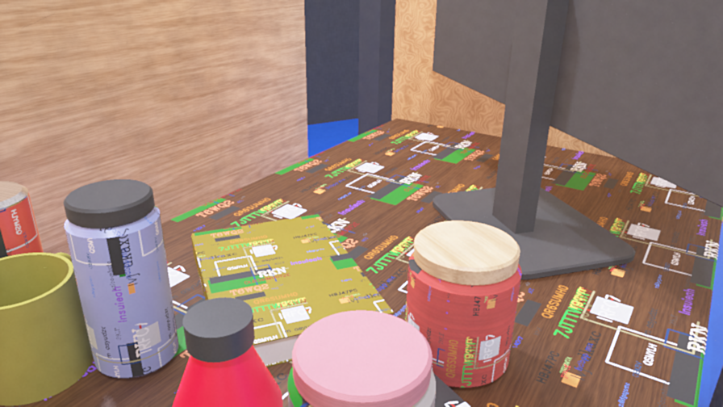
Looking at the book at column 283, row 278 and the surface at column 24, row 113, what sits nearer the lens is the book at column 283, row 278.
Of the surface at column 382, row 272 and the mug at column 40, row 328, the one nearer the lens is the mug at column 40, row 328.
Weighing the surface at column 277, row 248 against the surface at column 489, row 300 for camera distance, the nearer is the surface at column 489, row 300.
The distance of the jar at column 122, row 276 from the mug at column 40, row 328 is about 7.0 centimetres.
